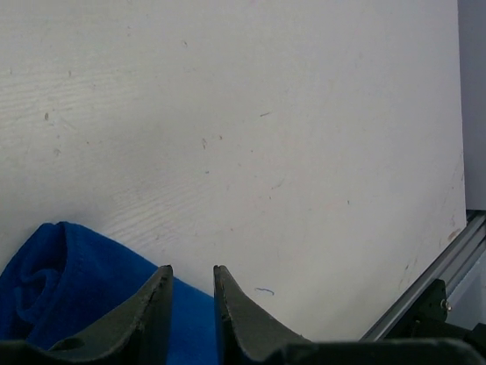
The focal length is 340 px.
(1) Need to know: does aligning with the blue towel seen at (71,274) require a leftward move of the jaws? Answer yes or no.
Solution: yes
(2) How far is the blue towel in front of your fingers, counting only the gripper's forward direction? Give it in centimetres. Leave out the unit.
Solution: 0.7
